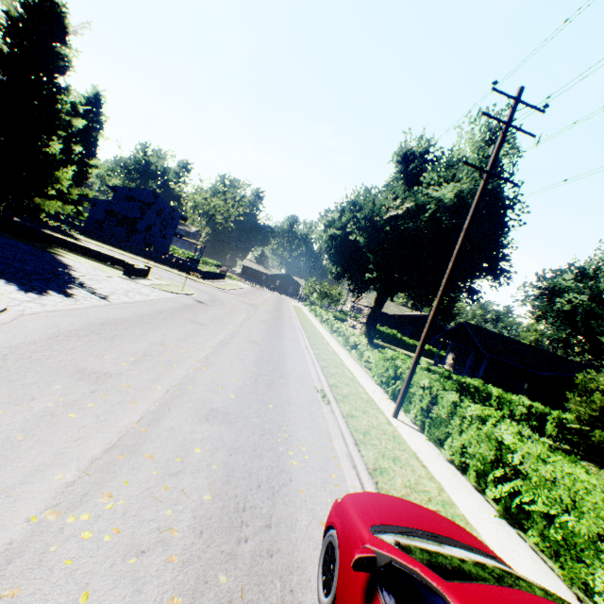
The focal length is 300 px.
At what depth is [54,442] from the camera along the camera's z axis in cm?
416

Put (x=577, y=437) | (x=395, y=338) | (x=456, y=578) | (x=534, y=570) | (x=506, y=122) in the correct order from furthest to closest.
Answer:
(x=395, y=338) > (x=577, y=437) > (x=506, y=122) > (x=534, y=570) > (x=456, y=578)

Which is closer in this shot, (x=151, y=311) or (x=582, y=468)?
(x=582, y=468)

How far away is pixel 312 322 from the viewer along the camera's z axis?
1390 inches

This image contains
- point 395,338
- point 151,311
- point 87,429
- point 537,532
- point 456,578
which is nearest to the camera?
point 456,578

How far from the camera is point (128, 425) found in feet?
16.7

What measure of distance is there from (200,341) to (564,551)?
10.7m

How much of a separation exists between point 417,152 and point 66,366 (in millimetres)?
36220

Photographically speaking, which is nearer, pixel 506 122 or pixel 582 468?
pixel 582 468

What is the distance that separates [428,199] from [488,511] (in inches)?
922

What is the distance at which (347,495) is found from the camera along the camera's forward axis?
12.5ft

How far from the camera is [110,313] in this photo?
35.1 feet

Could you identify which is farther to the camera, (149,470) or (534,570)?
(534,570)

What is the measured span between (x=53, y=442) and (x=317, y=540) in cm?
388

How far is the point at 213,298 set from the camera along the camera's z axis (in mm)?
24641

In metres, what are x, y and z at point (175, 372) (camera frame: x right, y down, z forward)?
(-3.29, 1.82, 7.83)

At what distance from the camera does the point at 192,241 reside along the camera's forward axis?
4931 centimetres

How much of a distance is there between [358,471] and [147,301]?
12665 mm

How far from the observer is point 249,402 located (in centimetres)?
771

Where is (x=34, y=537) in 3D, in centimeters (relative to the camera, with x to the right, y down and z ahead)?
(-259, 228, 293)

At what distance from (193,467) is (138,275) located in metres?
19.2

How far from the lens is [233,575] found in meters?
3.27

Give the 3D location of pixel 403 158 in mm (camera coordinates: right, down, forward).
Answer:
(10104, -14334, 30078)
